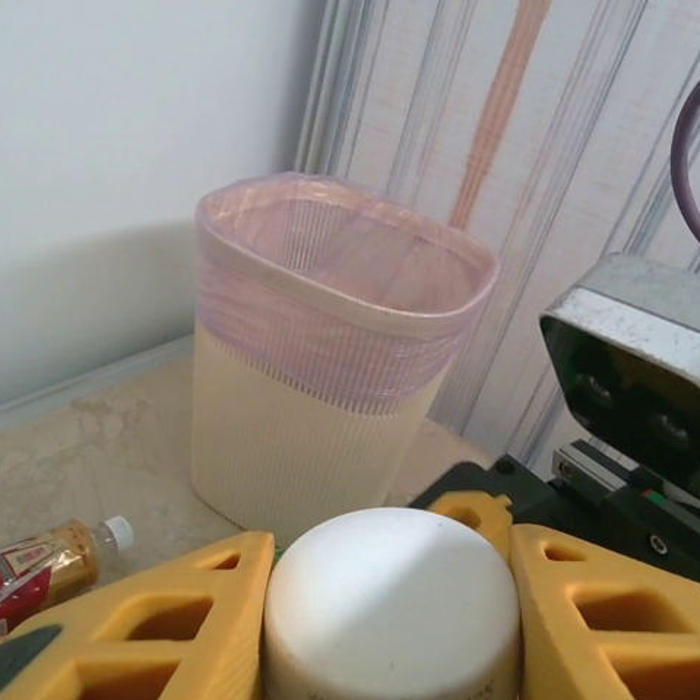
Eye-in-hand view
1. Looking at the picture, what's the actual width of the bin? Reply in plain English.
Just about 21.4 cm.
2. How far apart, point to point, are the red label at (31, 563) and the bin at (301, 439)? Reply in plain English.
The distance is about 22.4 cm.
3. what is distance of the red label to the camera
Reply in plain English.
Close to 42.9 cm.
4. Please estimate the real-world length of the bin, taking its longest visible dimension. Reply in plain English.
Around 37.2 cm, longest side.
